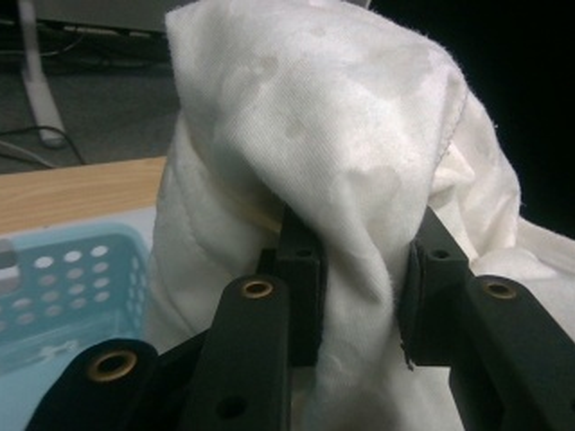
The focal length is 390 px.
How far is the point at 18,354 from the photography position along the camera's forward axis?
0.873 ft

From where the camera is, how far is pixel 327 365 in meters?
0.080

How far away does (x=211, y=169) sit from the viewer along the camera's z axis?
0.101 m

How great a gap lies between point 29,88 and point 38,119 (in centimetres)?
17.7

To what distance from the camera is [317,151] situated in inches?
3.13

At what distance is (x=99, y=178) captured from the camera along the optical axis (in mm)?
427

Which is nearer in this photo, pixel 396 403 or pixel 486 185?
pixel 396 403

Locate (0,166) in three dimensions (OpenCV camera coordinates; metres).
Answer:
(-0.851, -0.147, 1.227)

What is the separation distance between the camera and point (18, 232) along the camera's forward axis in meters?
0.344

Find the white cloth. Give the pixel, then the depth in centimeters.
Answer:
(333, 142), 7.9 centimeters

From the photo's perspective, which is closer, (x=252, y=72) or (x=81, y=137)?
(x=252, y=72)

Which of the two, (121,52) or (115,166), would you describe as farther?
(121,52)

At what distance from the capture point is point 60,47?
1746 mm

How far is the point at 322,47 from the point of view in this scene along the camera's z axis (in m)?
0.093

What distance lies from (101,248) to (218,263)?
0.609 ft

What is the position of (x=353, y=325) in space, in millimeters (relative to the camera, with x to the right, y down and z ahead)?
(13, 22, 78)

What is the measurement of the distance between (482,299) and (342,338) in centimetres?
2.8
